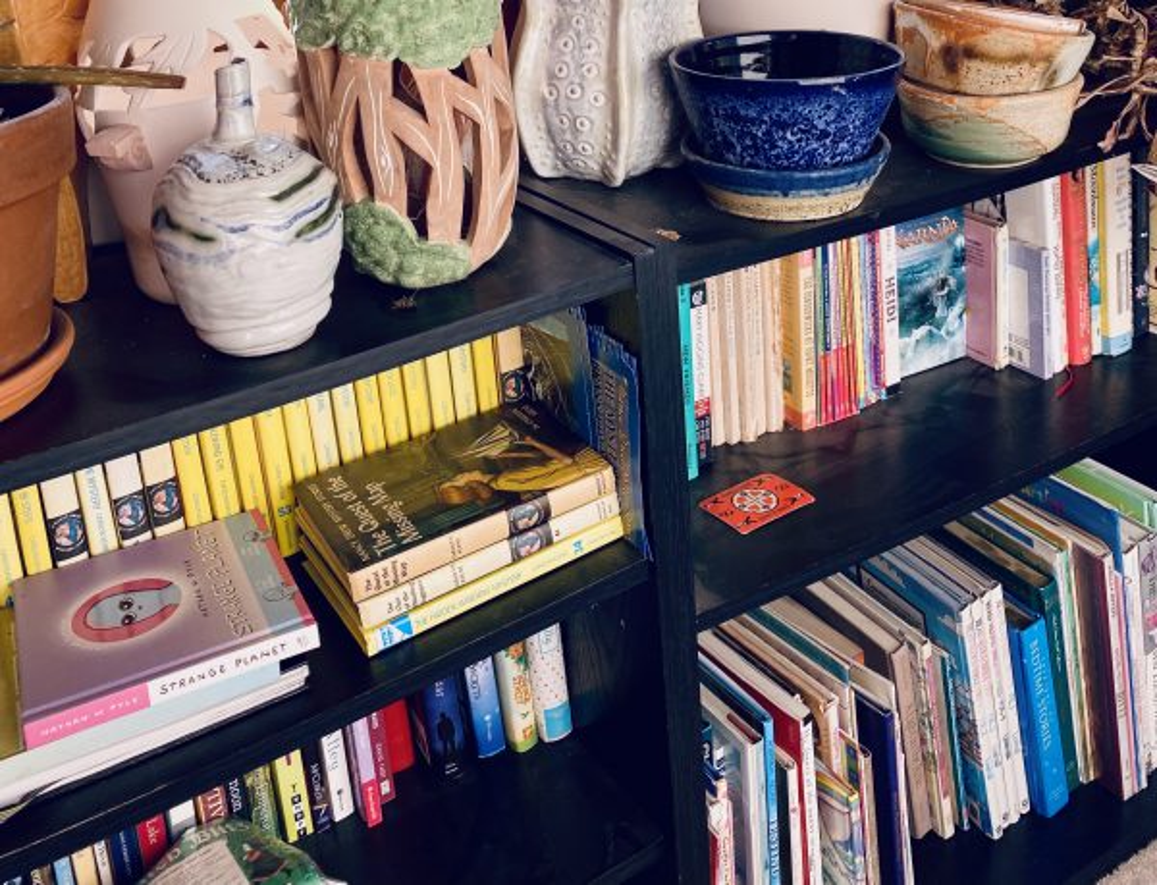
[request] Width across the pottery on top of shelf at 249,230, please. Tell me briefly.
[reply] Probably around 0.10 m.
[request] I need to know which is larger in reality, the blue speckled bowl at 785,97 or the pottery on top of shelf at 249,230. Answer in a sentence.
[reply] The pottery on top of shelf is larger.
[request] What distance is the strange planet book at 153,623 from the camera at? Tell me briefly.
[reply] Somewhere near 1.22 m.
